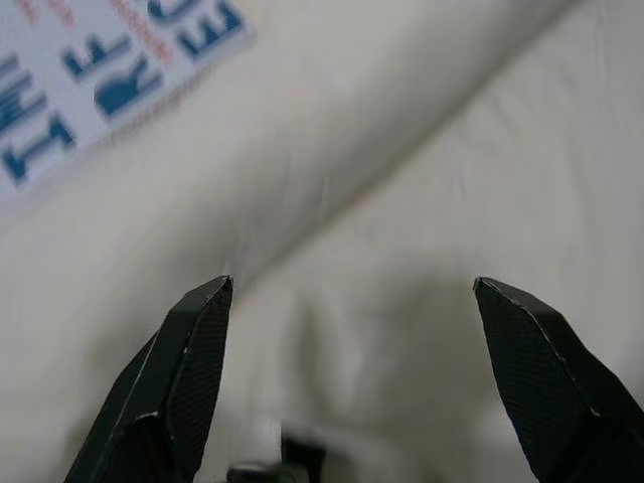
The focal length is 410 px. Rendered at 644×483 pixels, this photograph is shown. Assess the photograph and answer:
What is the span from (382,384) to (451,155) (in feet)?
0.385

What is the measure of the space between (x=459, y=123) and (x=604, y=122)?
0.290 ft

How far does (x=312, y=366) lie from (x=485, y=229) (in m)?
0.109

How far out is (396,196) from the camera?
19.7cm

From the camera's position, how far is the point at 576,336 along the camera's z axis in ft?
0.256

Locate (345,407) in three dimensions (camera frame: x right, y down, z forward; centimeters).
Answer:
(1.0, 7.4, 17.6)

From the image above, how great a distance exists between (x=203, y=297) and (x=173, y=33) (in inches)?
6.69

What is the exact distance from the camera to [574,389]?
70mm

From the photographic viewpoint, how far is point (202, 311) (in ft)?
0.282

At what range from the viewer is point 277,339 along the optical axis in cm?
17.5

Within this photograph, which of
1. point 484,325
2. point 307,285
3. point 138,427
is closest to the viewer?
point 138,427

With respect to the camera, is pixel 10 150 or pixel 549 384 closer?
pixel 549 384

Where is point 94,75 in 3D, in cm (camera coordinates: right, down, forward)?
(-11.3, -7.8, 19.9)

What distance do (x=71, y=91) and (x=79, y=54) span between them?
2.1 centimetres

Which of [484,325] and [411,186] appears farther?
[411,186]

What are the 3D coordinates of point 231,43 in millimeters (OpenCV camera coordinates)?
(-45, -95, 202)

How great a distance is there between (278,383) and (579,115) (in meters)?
0.214

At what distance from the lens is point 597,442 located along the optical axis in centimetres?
6.6

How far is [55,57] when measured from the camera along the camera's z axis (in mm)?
200

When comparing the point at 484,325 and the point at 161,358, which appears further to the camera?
the point at 484,325

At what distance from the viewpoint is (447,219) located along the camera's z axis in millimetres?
203

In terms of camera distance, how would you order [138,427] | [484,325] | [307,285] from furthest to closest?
[307,285] > [484,325] > [138,427]

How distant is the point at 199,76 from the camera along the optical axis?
0.198 m
